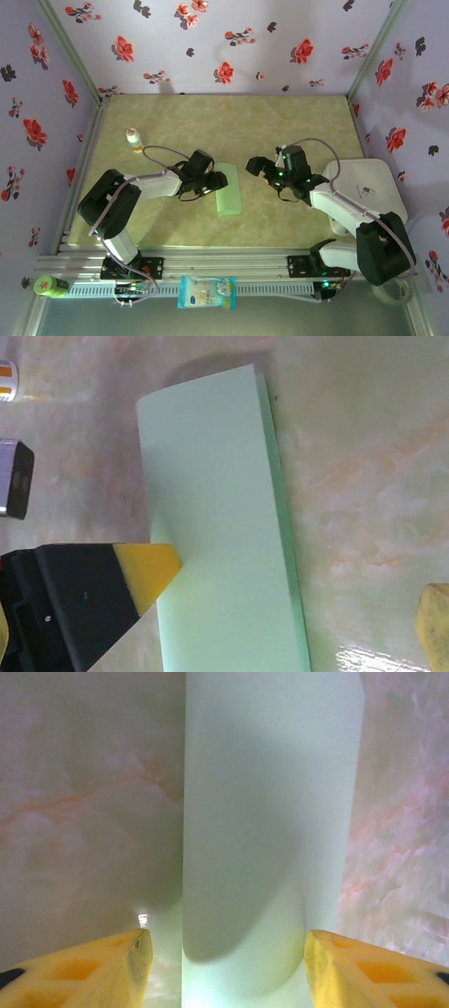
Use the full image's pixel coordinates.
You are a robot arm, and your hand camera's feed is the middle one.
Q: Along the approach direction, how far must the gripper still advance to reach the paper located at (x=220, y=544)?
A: 4.4 in along the approach axis.
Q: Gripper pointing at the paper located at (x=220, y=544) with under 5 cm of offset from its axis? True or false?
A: false
